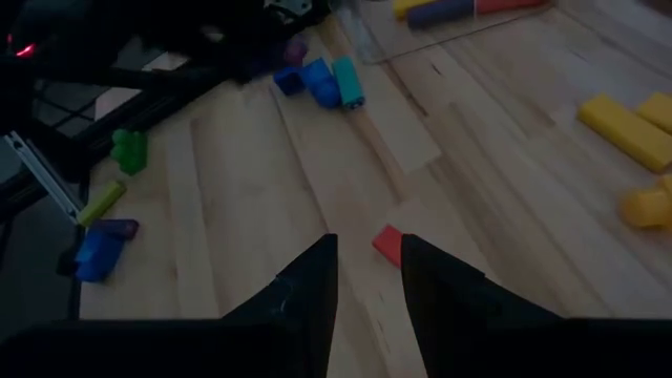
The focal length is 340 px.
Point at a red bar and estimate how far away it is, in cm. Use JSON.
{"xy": [387, 244], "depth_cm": 30.0}
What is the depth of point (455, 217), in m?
0.301
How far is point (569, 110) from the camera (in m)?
0.306
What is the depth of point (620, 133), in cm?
26.9
